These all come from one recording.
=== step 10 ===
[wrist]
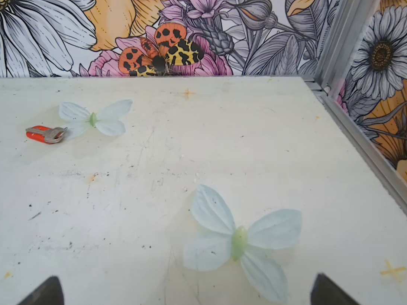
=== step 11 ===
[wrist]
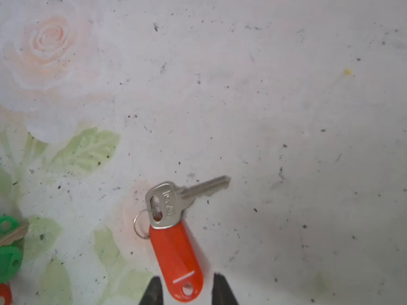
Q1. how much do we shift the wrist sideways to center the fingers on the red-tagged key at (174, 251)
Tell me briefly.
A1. Maybe 0.6 centimetres left.

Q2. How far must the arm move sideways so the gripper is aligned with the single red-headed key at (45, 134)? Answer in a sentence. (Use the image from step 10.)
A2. My estimate is 17.2 centimetres left.

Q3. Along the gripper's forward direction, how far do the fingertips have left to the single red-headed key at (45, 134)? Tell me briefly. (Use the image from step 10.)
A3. Around 22.5 centimetres to go.

